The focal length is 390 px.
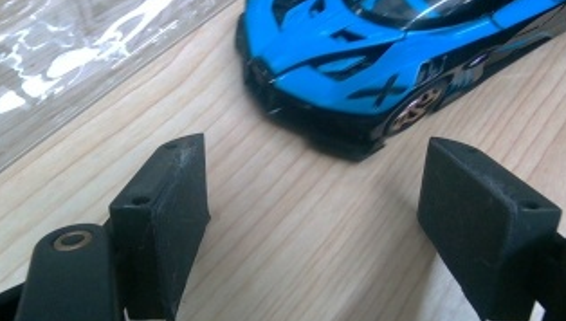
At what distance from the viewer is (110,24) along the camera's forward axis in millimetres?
139

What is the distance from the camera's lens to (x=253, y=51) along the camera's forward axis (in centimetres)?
10.3

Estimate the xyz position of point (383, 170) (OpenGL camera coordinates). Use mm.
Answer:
(29, -3, -114)

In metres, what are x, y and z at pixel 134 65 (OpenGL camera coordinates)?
(-0.050, 0.032, -0.131)

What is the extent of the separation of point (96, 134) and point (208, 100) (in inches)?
1.40

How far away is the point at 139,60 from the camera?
13.2cm

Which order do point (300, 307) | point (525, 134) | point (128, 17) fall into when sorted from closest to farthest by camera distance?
point (300, 307) → point (525, 134) → point (128, 17)

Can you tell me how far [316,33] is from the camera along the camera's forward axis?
0.326 ft

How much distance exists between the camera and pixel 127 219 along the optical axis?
65mm

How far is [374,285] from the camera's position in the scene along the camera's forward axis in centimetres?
10.0

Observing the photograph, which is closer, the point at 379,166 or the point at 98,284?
the point at 98,284

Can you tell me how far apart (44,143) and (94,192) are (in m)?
0.025

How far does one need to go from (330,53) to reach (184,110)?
5.1 cm

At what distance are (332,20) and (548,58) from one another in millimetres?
86

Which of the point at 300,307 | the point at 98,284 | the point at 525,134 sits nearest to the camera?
the point at 98,284

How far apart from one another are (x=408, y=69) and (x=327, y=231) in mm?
47

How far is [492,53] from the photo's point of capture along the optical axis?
101mm

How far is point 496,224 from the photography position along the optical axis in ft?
0.221

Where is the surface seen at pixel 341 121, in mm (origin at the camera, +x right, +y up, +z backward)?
(14, 10, -97)

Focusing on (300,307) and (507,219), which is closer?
(507,219)

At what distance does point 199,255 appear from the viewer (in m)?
0.103

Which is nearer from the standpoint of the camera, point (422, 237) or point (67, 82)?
point (422, 237)

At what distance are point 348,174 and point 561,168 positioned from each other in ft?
0.207
